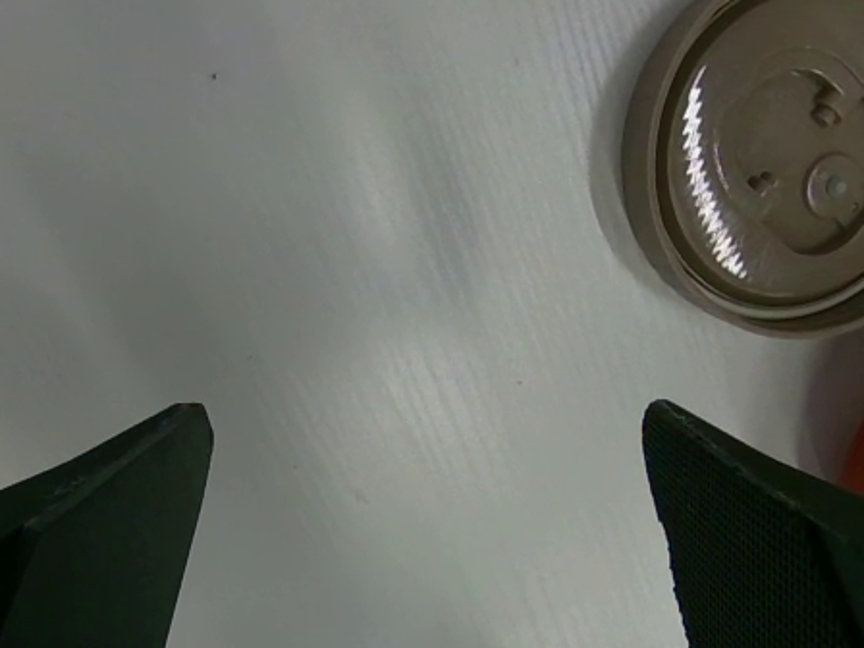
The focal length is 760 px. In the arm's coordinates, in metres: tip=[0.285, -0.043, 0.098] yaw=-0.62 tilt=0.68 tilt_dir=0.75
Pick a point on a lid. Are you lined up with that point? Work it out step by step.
Lid: at (810, 135)
Going straight down, the gripper lands at: (380, 334)
Error right in the image ≈ 0.135 m
Error up in the image ≈ 0.058 m
Image right, in the arm's axes = (cos(yaw), sin(yaw)) = (cos(-0.62), sin(-0.62)) = (0.814, -0.581)
Image up, in the arm's axes = (-sin(yaw), cos(yaw)) = (0.581, 0.814)
Move = error right * image right + error up * image up = 0.135 * (0.814, -0.581) + 0.058 * (0.581, 0.814) = (0.144, -0.031) m
Target = tip + move = (0.285, -0.043) + (0.144, -0.031) = (0.429, -0.074) m
Length of the move = sqrt(0.144^2 + (-0.031)^2) = 0.147 m
Lined up (within 0.02 m)? 0.147 >= 0.02, so no
